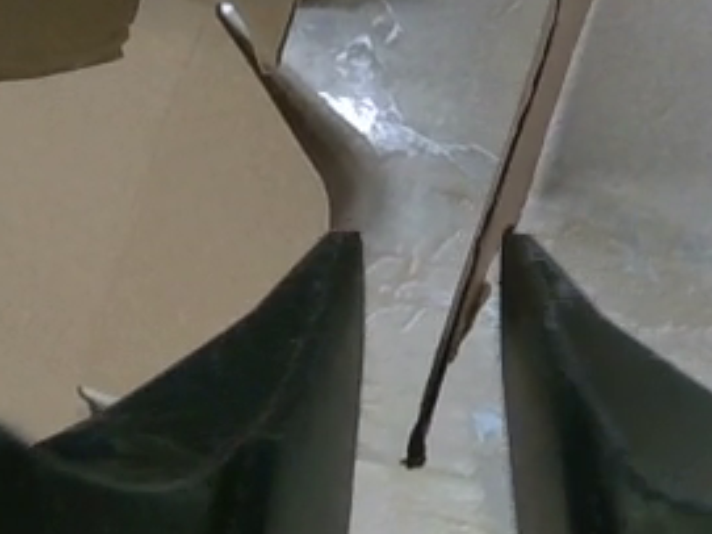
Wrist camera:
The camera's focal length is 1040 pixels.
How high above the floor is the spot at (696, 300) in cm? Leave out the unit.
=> 0
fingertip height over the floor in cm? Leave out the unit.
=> 6
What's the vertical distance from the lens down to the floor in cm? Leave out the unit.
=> 20
